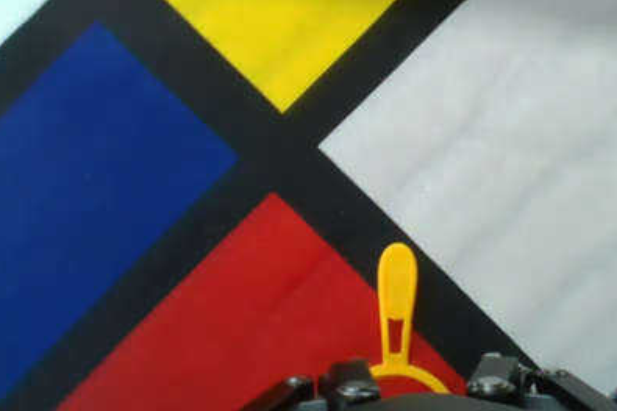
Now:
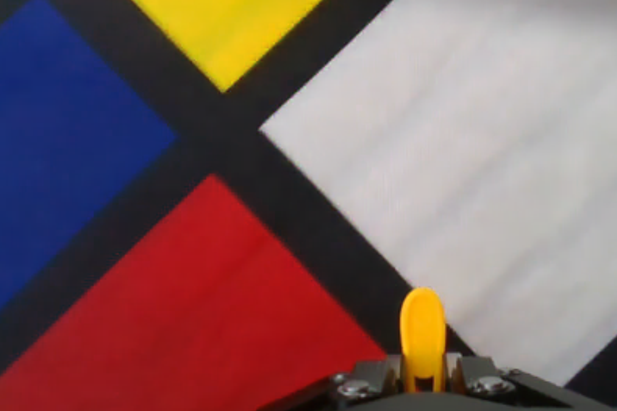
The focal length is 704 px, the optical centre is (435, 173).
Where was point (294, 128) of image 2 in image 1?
[351, 147]
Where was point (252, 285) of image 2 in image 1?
[313, 300]
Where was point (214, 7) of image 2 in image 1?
[271, 31]
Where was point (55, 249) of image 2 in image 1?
[122, 268]
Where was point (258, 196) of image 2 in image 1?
[317, 214]
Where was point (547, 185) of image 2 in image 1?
[598, 199]
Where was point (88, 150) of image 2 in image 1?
[152, 173]
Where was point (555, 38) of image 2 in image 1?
[604, 55]
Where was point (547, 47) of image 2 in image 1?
[597, 65]
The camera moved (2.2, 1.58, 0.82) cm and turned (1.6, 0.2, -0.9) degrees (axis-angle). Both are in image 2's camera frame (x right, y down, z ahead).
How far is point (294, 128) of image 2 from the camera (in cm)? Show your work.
Same point in image 1: (351, 147)
Lens distortion: small
Without the rotation = (351, 147) rotated by (-1.6, -0.2, 0.9) degrees = (349, 165)
Shift in x = 349 - 294 = 55 px
Pixels from centre = 349 - 435 = -86 px
Depth = (focal length * move right - pixels from centre * move ahead) / shift = (704 * 2.2 - (-86) * 0.82) / 55 = (1548.8 - (-70.52)) / 55 = 1619.32 / 55 = 29.4 cm
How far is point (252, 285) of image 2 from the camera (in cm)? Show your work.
Same point in image 1: (313, 300)
Lens distortion: small
Without the rotation = (313, 300) rotated by (-1.6, -0.2, 0.9) degrees = (308, 319)
Shift in x = 308 - 252 = 56 px
Pixels from centre = 308 - 435 = -127 px
Depth = (focal length * move right - pixels from centre * move ahead) / shift = (704 * 2.2 - (-127) * 0.82) / 56 = (1548.8 - (-104.14)) / 56 = 1652.94 / 56 = 29.5 cm
